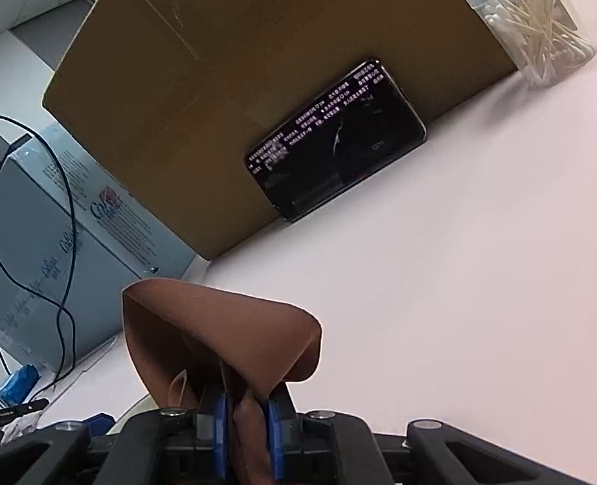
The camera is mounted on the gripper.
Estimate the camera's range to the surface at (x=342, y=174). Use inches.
16.1

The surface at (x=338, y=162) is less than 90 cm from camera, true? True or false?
True

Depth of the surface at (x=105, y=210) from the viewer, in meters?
0.591

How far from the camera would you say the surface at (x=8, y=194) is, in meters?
0.559

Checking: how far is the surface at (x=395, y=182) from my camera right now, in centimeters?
35.1

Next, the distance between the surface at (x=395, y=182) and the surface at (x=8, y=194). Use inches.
19.6

